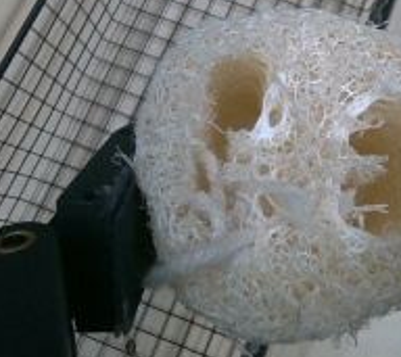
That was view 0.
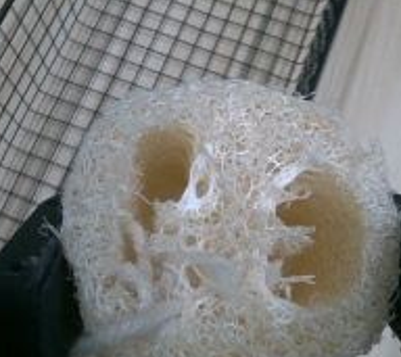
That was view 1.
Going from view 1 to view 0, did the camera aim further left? yes
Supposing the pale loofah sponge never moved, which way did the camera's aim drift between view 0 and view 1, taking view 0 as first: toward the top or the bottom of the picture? the top
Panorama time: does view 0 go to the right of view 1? no
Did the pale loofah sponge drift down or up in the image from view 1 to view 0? up
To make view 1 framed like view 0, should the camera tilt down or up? down
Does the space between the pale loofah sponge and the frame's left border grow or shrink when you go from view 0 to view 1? shrink
